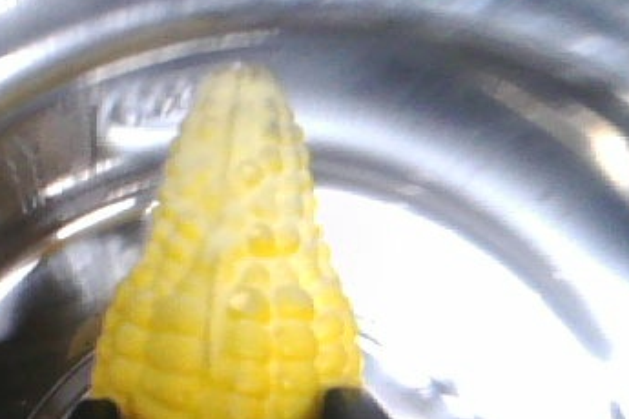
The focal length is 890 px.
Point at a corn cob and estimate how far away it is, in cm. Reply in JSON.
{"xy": [226, 339], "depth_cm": 11.4}
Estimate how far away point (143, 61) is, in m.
0.161
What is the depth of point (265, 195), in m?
0.122
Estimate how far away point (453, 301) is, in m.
0.190
